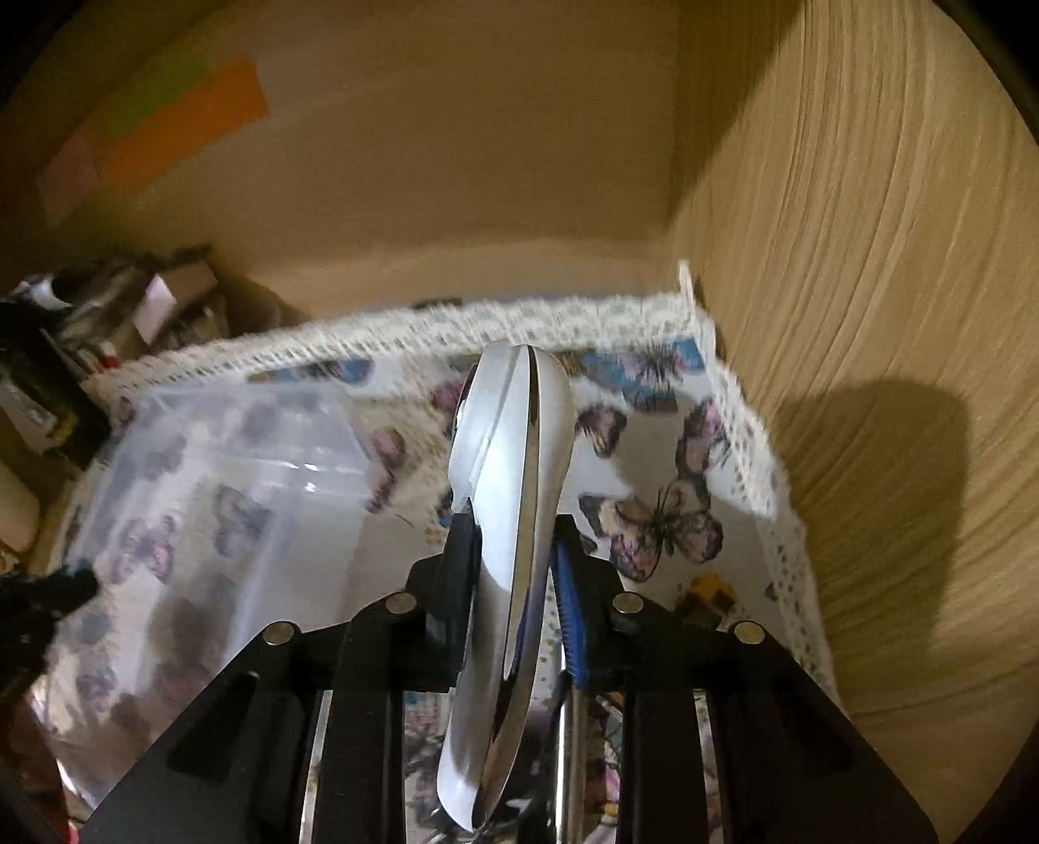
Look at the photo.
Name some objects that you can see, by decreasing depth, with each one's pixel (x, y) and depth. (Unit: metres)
1. clear plastic container: [221, 513], 0.213 m
2. white butterfly tablecloth: [654, 488], 0.210 m

